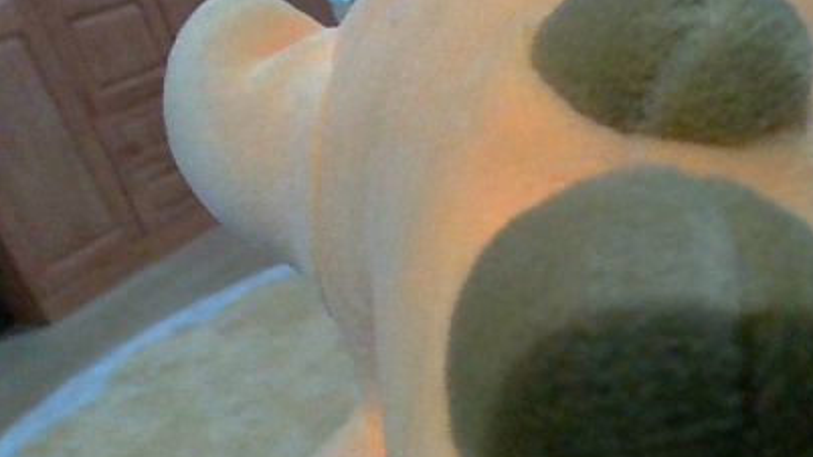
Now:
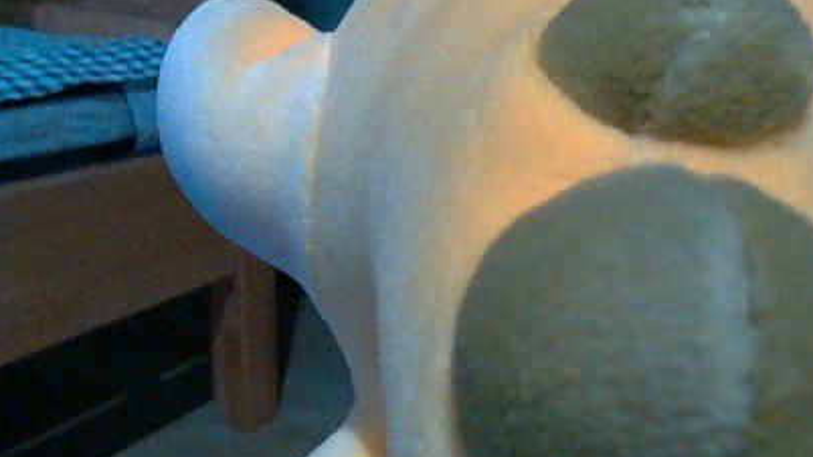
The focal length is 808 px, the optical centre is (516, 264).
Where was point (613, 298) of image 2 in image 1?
moved
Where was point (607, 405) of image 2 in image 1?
moved
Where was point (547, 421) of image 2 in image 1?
moved
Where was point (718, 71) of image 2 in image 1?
moved
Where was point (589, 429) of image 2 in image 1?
moved
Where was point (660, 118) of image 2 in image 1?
moved
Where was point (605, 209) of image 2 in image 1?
moved
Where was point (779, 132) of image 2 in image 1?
moved
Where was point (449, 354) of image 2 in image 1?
moved
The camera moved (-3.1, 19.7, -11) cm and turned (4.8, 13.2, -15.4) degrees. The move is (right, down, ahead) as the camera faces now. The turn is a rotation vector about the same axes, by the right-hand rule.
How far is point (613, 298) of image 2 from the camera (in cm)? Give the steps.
Match in image 1: it moved, so can't triangulate
Depth by eye: about 6.5 cm
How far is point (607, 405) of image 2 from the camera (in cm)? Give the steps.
Match in image 1: it moved, so can't triangulate
Depth by eye: about 6.2 cm
